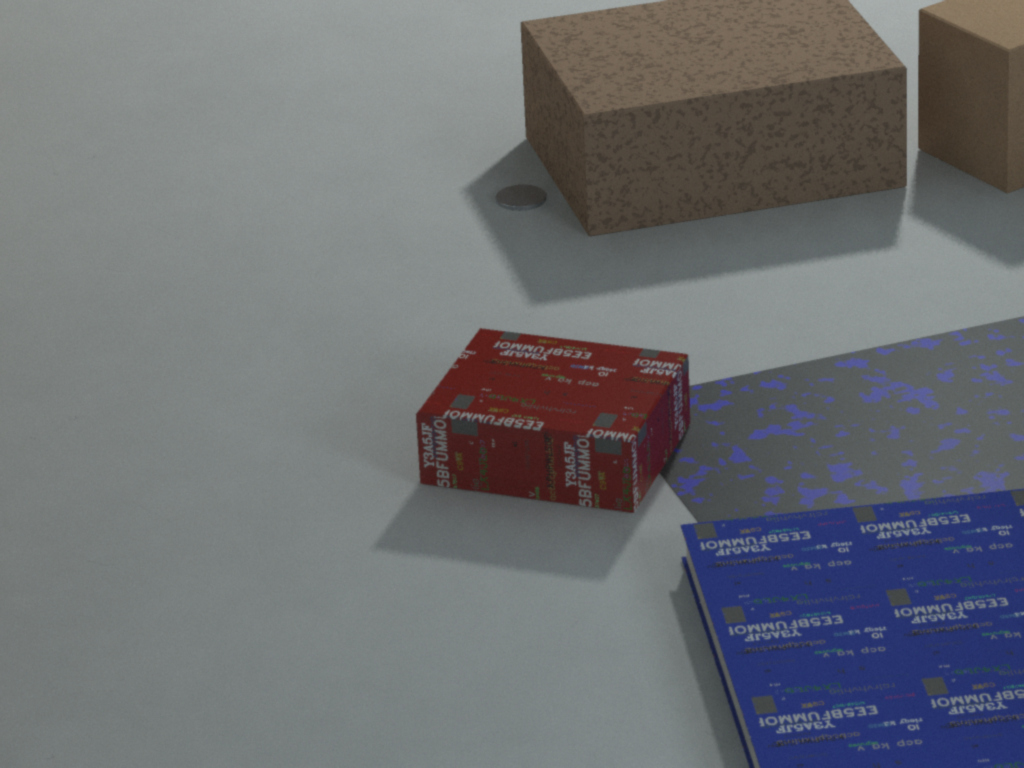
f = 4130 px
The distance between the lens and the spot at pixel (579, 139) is 1.66m.
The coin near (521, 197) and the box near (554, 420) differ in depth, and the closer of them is the box.
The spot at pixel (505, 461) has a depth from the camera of 1.49m.
